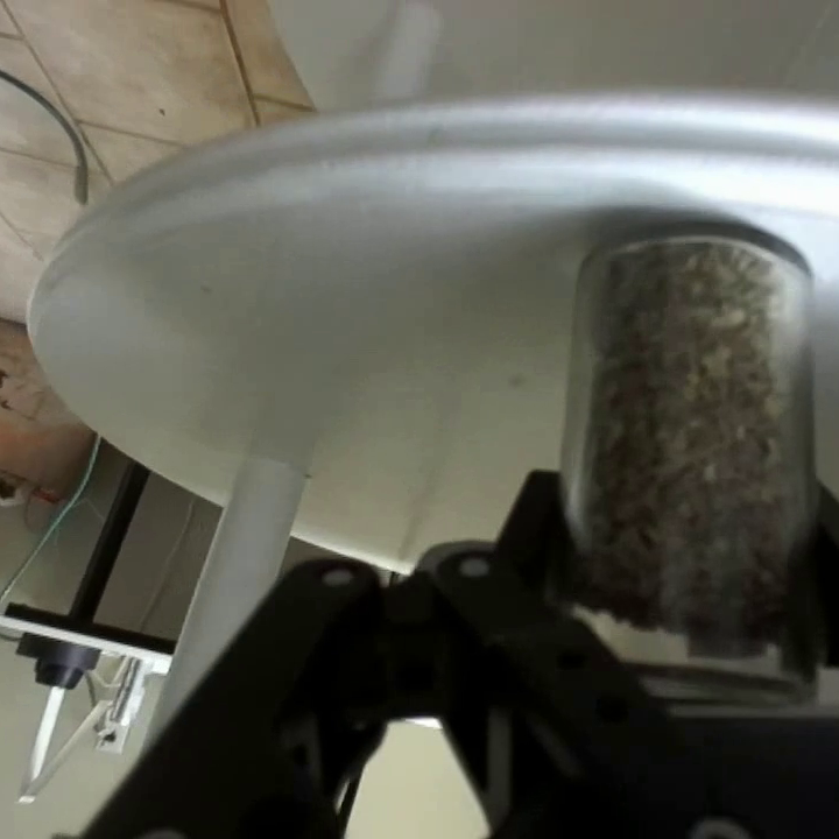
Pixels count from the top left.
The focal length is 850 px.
Prompt: width of the jar? Tell me briefly.
Response: Roughly 4.2 centimetres.

Prompt: Out of the jar and the shelf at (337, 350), which one is the farther away? Tell me briefly.
Response: It's the shelf.

Prompt: Length of the jar? Tell me briefly.
Response: Looks like 7.3 centimetres.

